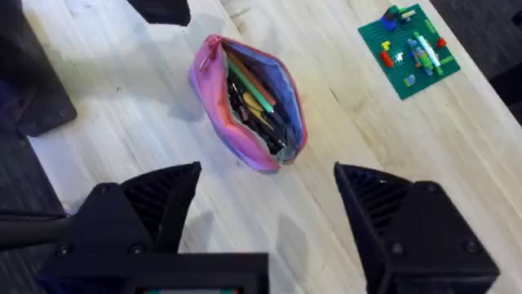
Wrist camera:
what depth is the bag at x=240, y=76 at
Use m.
0.45 m
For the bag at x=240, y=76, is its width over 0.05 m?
yes
